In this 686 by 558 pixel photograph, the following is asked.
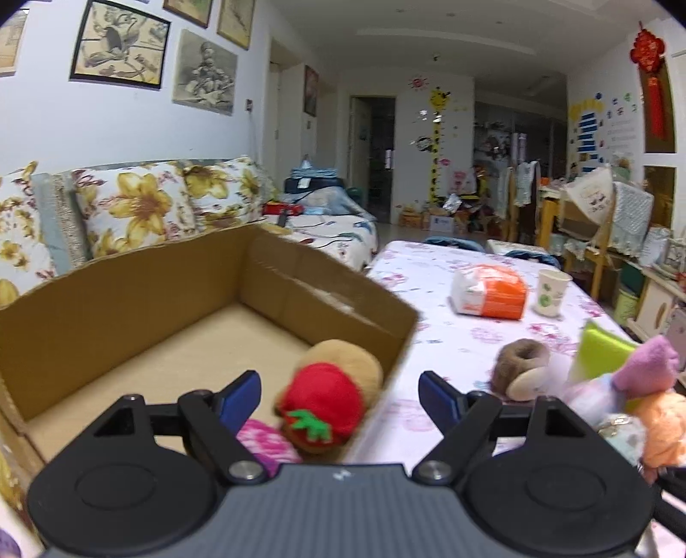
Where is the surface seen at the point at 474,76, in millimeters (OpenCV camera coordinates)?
(1594, -2677, 2884)

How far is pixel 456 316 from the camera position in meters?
0.472

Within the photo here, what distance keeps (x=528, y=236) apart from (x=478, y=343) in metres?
2.033

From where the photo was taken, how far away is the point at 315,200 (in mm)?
1792

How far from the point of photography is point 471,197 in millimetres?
3381

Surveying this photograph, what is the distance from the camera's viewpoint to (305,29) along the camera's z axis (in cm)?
211.4

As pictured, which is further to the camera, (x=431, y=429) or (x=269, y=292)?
(x=269, y=292)

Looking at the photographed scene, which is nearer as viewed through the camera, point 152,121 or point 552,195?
point 152,121

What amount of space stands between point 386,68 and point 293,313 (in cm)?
401.5

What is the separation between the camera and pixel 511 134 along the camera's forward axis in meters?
3.560

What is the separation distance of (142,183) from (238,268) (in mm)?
751

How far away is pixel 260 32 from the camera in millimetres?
1556

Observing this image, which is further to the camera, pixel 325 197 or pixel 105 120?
pixel 325 197

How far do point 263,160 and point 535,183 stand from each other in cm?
184.4

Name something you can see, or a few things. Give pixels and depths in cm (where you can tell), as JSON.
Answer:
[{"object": "tan plush", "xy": [354, 361]}, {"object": "pink plush", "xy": [266, 442]}, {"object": "open cardboard box", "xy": [128, 296]}, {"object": "orange-white bag", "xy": [488, 292], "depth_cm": 45.4}, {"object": "paper cup", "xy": [551, 292], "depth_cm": 46.4}, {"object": "floral sofa", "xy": [128, 206], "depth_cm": 74.6}]

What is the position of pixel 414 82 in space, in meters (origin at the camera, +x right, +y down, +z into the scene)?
(0.887, -2.628, 3.133)

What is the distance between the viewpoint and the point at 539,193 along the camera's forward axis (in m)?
1.709

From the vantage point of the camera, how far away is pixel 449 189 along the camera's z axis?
3.519 meters
